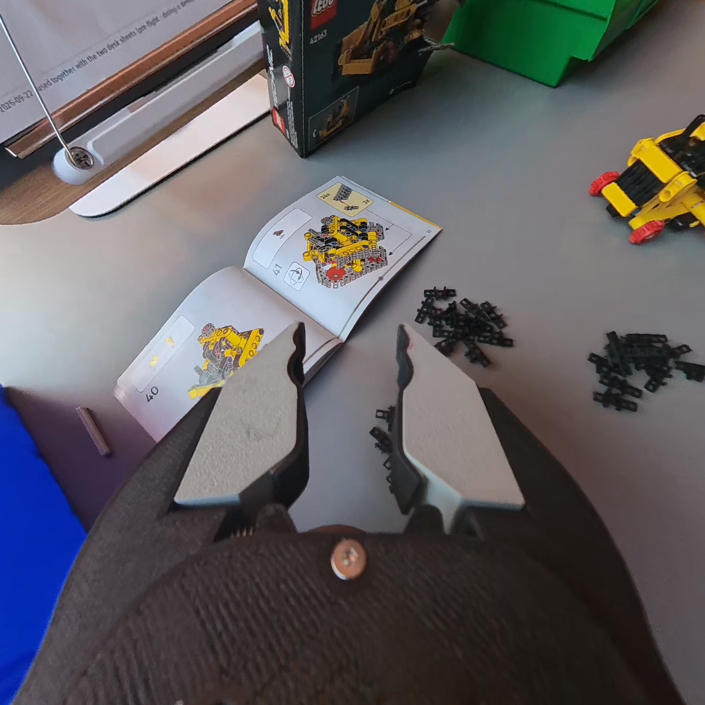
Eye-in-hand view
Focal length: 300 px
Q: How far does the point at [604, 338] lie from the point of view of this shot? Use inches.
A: 7.3 inches.
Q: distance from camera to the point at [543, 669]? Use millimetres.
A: 39 millimetres.
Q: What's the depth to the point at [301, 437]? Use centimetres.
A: 7.6 centimetres.
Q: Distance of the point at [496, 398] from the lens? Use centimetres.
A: 8.9 centimetres.
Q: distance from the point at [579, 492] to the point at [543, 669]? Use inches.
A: 1.4 inches.
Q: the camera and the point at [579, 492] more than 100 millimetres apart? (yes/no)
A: No.
